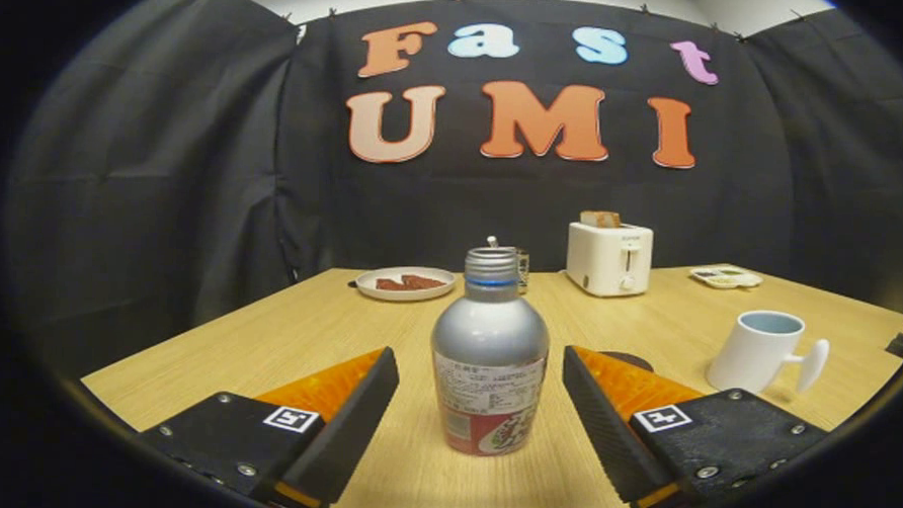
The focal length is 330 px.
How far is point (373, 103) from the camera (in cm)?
83.1
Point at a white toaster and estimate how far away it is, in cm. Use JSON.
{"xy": [608, 257], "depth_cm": 54.5}
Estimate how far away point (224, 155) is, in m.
0.72
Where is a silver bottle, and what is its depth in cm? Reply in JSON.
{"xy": [490, 353], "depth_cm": 16.0}
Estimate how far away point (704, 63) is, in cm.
70.4
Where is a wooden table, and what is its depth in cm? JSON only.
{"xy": [242, 346], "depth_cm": 32.3}
